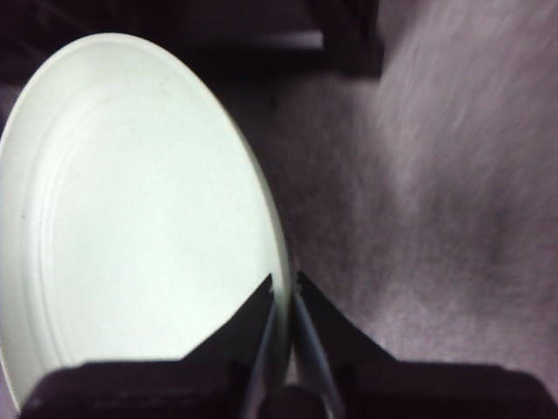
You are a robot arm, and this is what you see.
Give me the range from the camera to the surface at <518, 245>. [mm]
145 mm, roughly.
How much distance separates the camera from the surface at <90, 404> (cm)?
Somewhere near 5.3 cm.
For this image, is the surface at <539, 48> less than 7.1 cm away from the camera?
No
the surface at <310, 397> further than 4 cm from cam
Yes
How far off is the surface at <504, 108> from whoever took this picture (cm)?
Its depth is about 15.0 cm.
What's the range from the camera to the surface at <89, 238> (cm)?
Close to 21.1 cm.
